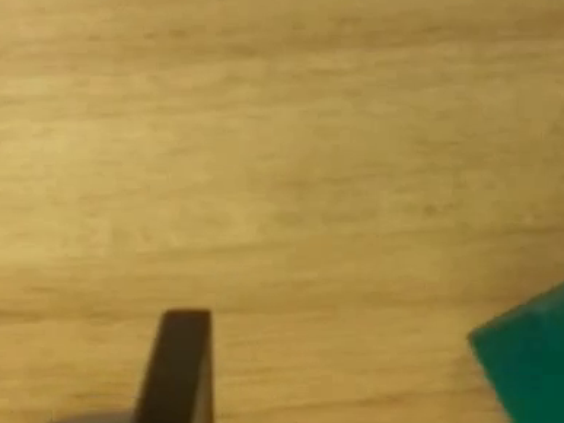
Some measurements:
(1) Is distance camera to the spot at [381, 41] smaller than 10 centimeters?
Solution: nope
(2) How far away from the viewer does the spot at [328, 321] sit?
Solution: 20.1 centimeters
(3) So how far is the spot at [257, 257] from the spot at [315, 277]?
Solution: 1.2 centimeters
